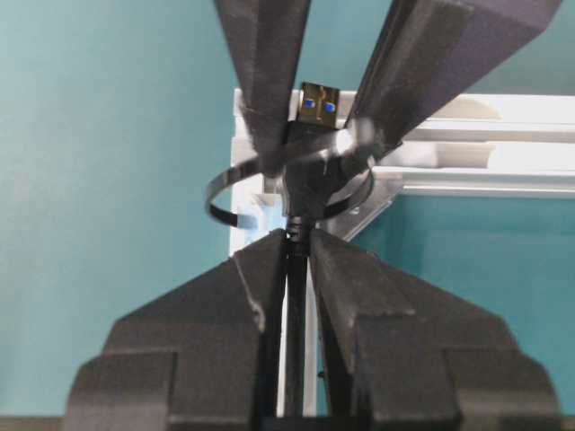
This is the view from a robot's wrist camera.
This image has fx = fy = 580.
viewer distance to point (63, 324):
21 centimeters
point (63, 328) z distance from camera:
21 centimeters
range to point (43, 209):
22 centimeters
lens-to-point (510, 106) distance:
20 centimeters
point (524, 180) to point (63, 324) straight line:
17 centimeters
